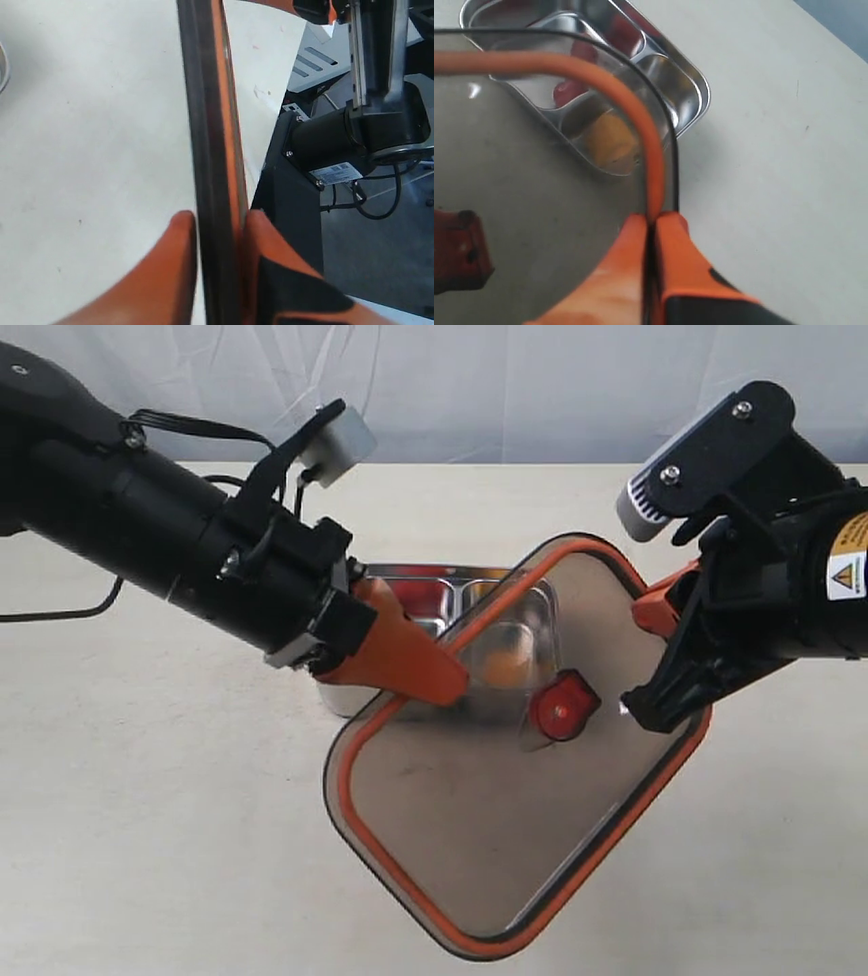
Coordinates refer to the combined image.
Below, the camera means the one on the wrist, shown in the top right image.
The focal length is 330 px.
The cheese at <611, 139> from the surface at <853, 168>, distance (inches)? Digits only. 12.1
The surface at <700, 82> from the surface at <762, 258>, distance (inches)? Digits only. 7.6
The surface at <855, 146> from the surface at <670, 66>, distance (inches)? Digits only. 10.8
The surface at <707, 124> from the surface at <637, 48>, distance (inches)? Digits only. 4.6
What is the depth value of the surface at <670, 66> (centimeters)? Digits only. 34.6
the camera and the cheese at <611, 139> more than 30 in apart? no
